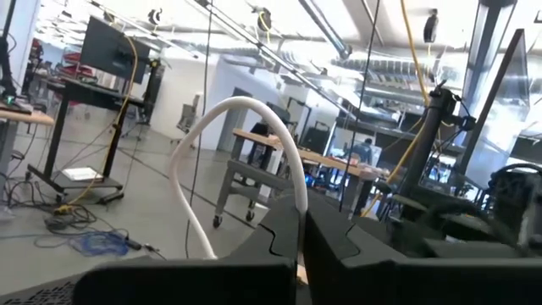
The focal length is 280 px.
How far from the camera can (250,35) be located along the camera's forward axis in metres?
5.001

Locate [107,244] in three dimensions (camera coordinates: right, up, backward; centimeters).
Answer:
(-114.3, -61.5, -187.0)

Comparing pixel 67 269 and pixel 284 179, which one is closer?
pixel 67 269

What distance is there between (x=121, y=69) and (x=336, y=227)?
2729 millimetres

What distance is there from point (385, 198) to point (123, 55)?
2.355 metres

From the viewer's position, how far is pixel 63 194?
222.4 cm

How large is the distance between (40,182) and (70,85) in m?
0.898

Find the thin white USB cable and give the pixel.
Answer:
[268,117]

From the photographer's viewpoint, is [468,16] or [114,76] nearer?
[114,76]

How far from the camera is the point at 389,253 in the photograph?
0.059m

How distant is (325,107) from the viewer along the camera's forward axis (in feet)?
16.072

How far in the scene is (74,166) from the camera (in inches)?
107.20

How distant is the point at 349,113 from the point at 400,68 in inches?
42.20

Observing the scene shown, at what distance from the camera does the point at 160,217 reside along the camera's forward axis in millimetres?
2554

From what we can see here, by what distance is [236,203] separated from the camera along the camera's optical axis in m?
3.621

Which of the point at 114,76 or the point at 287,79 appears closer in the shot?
the point at 114,76

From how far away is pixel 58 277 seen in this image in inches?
57.22

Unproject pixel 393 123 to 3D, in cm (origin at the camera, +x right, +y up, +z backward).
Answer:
(200.2, 52.8, -455.2)
